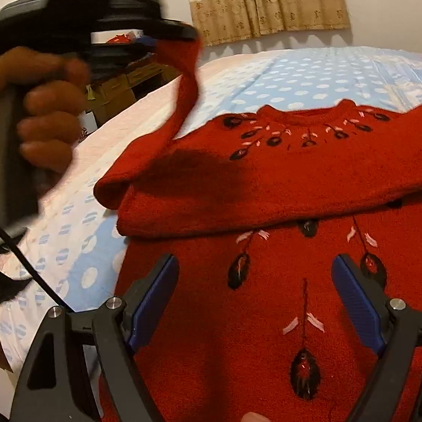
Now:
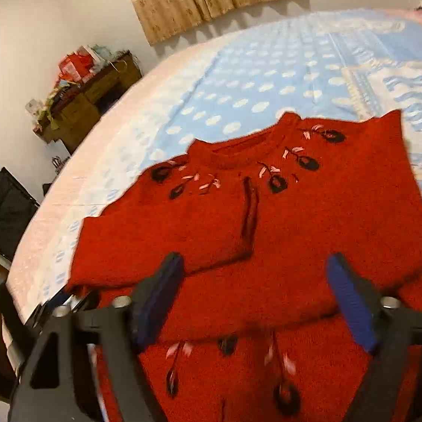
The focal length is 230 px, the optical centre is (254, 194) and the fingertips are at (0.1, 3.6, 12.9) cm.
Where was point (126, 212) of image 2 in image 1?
[192, 143]
